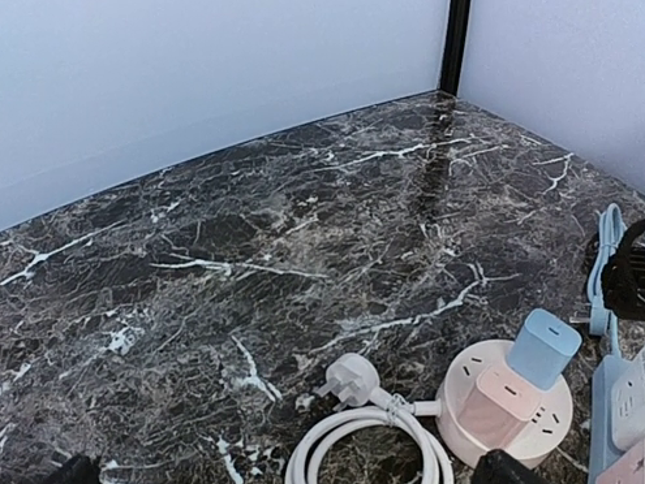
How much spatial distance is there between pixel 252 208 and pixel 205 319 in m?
0.164

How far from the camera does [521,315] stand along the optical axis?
381mm

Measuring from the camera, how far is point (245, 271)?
1.347 feet

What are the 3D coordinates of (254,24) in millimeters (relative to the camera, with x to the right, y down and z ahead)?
(-87, -297, 554)

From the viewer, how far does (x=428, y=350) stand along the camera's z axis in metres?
0.348

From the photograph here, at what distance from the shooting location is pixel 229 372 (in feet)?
1.056

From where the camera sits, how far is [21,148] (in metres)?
0.436

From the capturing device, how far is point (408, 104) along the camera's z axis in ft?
2.472

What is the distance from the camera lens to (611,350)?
1.085 ft

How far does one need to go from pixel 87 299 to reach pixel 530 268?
43.6 cm

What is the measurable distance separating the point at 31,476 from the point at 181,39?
0.499 meters

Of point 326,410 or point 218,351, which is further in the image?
point 218,351

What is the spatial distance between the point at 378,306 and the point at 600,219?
0.317 metres

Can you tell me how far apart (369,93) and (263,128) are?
0.221 metres

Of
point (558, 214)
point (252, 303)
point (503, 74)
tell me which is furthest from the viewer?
point (503, 74)

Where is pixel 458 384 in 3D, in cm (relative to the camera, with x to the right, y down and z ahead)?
(9.5, 9.8, 29.0)

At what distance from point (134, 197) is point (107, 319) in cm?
19.4

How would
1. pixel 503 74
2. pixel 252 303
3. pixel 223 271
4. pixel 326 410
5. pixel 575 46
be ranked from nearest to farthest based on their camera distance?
pixel 326 410 → pixel 252 303 → pixel 223 271 → pixel 575 46 → pixel 503 74

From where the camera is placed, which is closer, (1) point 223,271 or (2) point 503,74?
(1) point 223,271

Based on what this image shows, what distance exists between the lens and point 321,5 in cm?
60.4

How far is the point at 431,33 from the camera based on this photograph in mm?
785

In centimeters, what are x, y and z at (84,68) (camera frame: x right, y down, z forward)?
(-27.2, -20.4, 44.0)

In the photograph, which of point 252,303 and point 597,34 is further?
point 597,34
